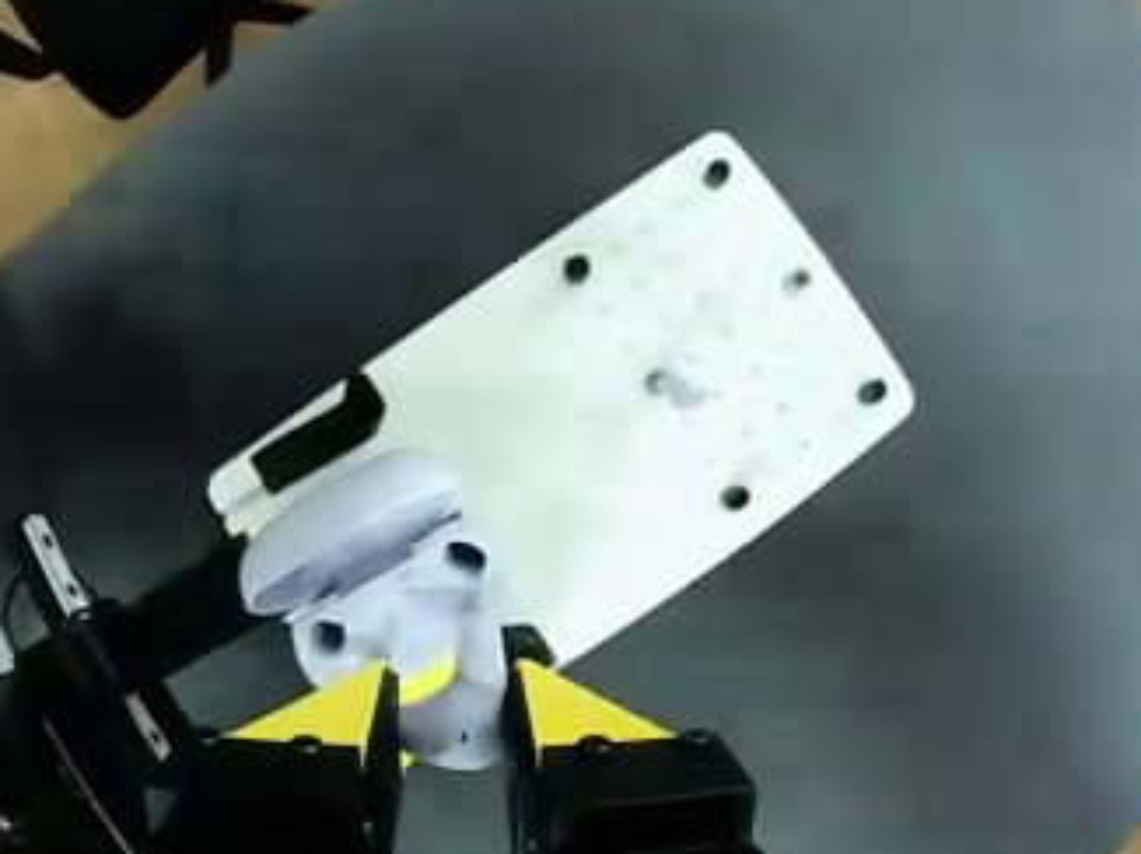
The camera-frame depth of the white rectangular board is 31.4 centimetres.
